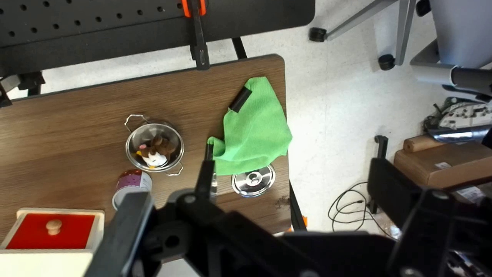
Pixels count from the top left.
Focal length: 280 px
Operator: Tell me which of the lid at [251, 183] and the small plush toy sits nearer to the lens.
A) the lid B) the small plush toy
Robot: B
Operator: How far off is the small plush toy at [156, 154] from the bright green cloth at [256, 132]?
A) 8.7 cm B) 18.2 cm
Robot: B
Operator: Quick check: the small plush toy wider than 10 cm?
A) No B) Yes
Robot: A
